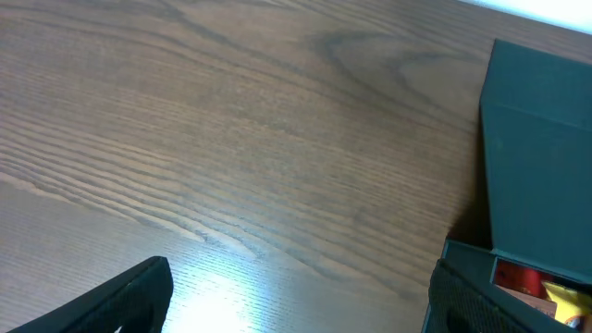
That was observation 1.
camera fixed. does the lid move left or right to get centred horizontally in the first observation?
Left
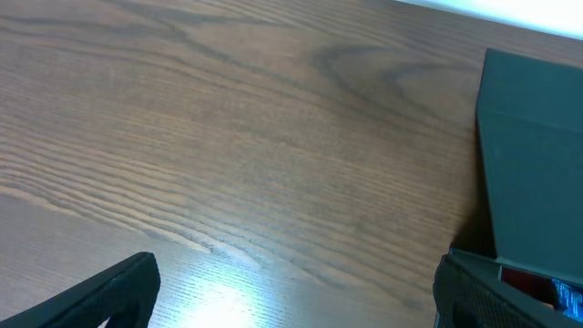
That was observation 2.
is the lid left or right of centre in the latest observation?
Right
